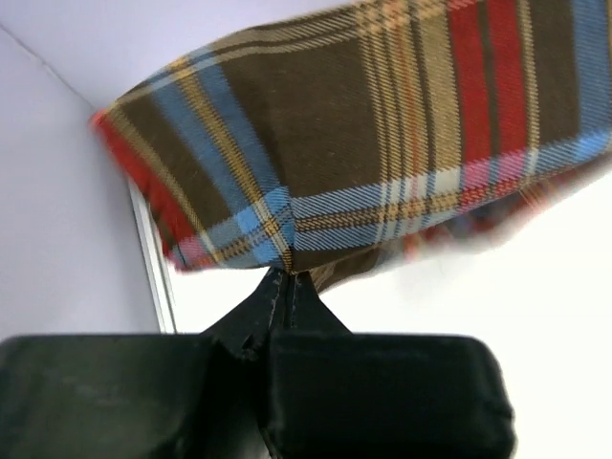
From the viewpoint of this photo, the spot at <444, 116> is 11.3 centimetres away.
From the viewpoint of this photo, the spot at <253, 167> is 11.7 centimetres away.
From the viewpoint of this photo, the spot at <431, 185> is 11.7 centimetres away.
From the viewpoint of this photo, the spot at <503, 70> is 11.2 centimetres away.
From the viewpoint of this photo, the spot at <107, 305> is 39.5 centimetres away.
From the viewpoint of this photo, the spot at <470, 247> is 42.6 centimetres away.
